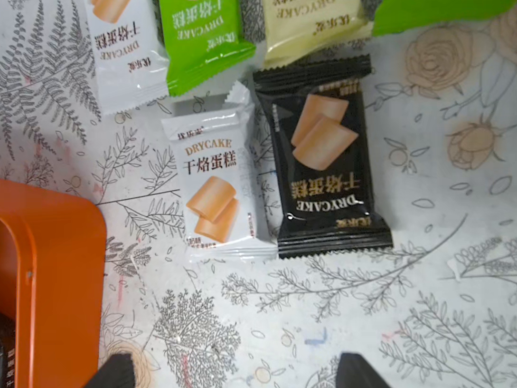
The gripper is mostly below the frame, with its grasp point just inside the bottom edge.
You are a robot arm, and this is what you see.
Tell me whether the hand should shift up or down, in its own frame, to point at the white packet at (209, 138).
Up
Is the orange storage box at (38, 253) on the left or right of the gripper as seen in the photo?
Left
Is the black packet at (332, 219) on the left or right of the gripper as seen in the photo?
Right
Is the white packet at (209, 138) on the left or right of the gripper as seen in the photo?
Left
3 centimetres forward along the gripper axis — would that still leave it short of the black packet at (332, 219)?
Yes
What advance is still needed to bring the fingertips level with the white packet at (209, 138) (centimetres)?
Around 10.0 centimetres
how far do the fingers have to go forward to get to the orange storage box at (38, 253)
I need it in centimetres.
Around 7.4 centimetres
